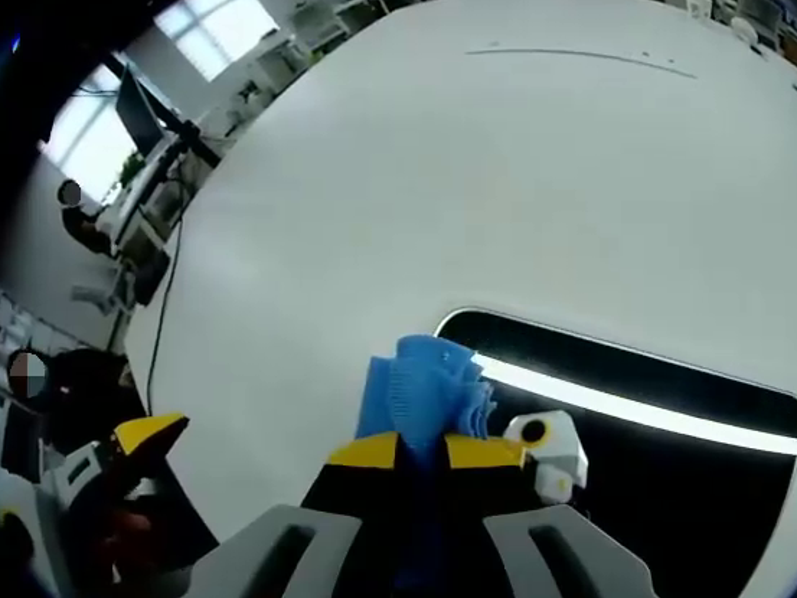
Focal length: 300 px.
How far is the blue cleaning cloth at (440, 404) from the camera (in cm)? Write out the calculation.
Actual size ≈ 4.9 cm
Edges: (364, 388), (486, 414)
Size in the image = √((486 - 364)² + (414 - 388)²) = 125 px
Depth = focal length · actual size / size in the image = 300 · 4.9 / 125 = 11.8 cm
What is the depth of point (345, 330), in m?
0.182
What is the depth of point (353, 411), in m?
0.157
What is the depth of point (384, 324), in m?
0.173
